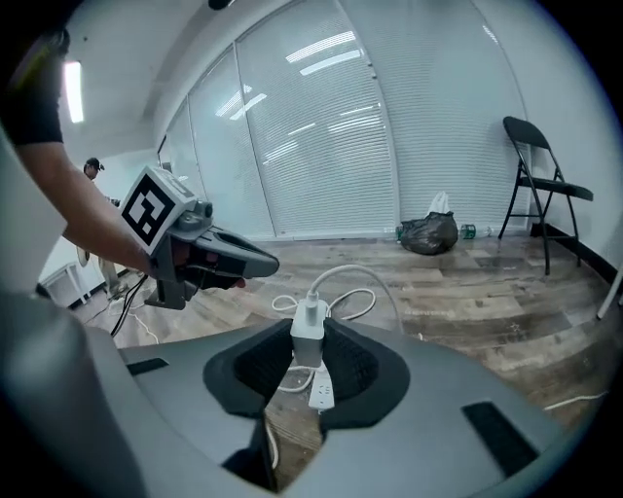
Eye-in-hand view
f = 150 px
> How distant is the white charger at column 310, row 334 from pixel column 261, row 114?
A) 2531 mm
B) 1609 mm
B
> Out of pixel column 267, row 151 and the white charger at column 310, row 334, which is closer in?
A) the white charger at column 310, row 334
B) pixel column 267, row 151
A
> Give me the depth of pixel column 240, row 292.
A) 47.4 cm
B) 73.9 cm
B
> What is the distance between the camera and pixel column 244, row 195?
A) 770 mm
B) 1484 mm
B
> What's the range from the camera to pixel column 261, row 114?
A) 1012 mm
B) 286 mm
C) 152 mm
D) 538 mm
A
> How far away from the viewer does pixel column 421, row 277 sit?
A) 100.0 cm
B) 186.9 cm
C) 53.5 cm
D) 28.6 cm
C
